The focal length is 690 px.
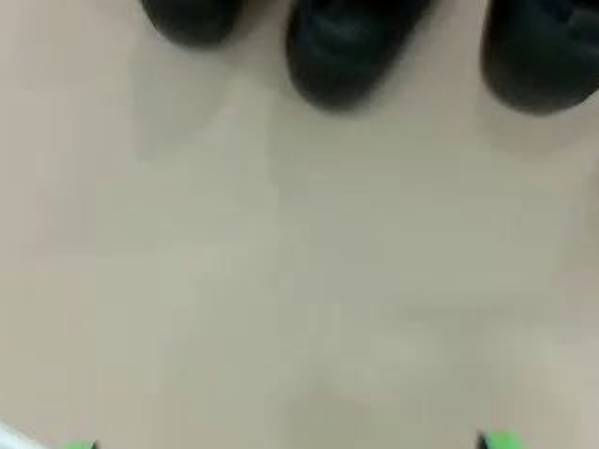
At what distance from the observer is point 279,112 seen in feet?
1.549

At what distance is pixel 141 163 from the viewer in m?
0.468

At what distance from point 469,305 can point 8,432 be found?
0.431 meters

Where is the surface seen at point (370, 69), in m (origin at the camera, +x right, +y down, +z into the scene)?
(0.042, -0.092, 0.401)

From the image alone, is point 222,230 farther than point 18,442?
No

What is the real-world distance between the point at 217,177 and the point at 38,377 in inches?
7.47

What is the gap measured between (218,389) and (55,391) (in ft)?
0.383

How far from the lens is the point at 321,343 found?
18.04 inches

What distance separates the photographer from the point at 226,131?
0.470 meters

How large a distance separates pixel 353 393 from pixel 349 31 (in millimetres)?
236

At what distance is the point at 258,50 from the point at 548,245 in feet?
0.809

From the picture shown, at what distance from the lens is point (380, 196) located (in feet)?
1.535

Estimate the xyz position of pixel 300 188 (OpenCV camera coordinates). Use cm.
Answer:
(0.1, -2.5, 46.7)

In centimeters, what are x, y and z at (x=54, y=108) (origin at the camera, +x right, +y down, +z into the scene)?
(-17.6, -8.5, 47.1)

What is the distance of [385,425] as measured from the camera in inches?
17.86

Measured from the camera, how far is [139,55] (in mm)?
475

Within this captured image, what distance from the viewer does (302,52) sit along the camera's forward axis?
403 mm

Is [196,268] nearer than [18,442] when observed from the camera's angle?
Yes

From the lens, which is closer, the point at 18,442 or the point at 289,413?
the point at 289,413

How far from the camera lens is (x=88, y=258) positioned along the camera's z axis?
461 mm

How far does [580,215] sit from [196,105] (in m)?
0.285
